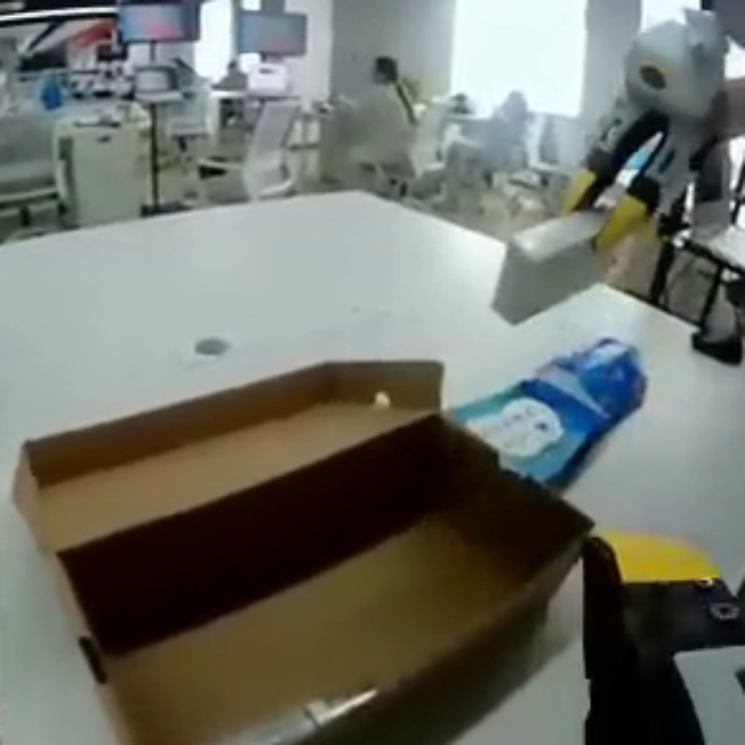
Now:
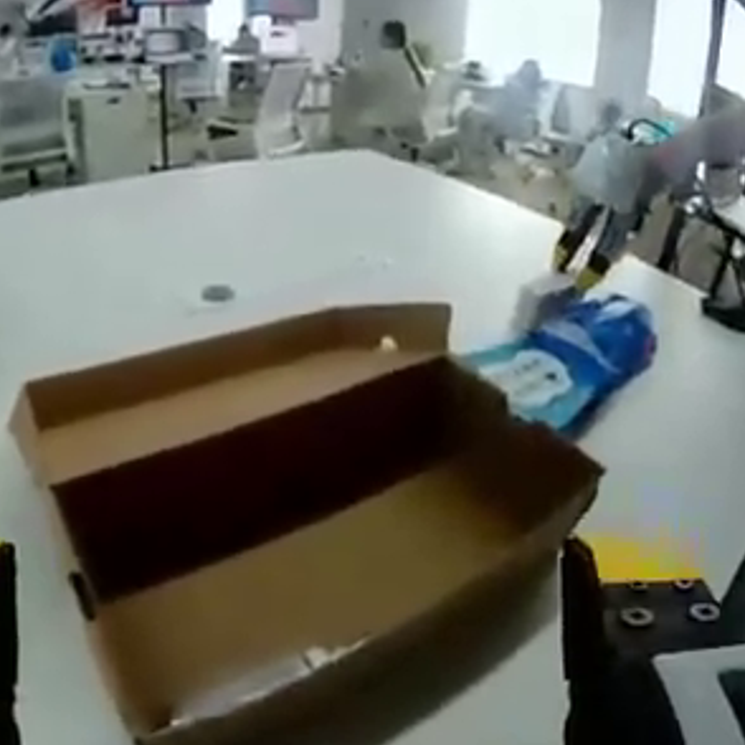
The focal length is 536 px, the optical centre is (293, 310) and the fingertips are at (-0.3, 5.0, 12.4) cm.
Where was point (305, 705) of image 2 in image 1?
out of view
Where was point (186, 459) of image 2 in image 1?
[187, 523]
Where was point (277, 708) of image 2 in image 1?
out of view
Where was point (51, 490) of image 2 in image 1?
[57, 556]
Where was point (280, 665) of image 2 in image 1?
[284, 719]
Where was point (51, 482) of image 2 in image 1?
[57, 549]
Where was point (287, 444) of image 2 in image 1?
[286, 505]
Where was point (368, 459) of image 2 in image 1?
[364, 514]
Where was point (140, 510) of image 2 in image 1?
[145, 571]
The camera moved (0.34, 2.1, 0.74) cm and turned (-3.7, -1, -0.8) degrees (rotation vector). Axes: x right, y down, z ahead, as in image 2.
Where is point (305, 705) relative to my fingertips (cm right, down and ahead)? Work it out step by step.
Match in image 1: out of view, so can't triangulate
Depth ≈ 20.6 cm
Right of the camera ≈ 0.6 cm
Down from the camera ≈ 19.0 cm
Offset = (right, down, depth) − fingertips = (0.6, 19.0, 20.6) − (-0.3, 5.0, 12.4) = (0.9, 14.0, 8.2) cm
Would the fingertips close on that exact spot? no
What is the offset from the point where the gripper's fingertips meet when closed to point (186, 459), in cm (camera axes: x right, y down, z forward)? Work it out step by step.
Match in image 1: (187, 523)
Lens distortion: too large to triangulate
Depth ≈ 29.9 cm
Right of the camera ≈ -6.2 cm
Down from the camera ≈ 8.7 cm
Offset = (right, down, depth) − fingertips = (-6.2, 8.7, 29.9) − (-0.3, 5.0, 12.4) = (-5.9, 3.7, 17.5) cm
Would the fingertips close on that exact spot? no
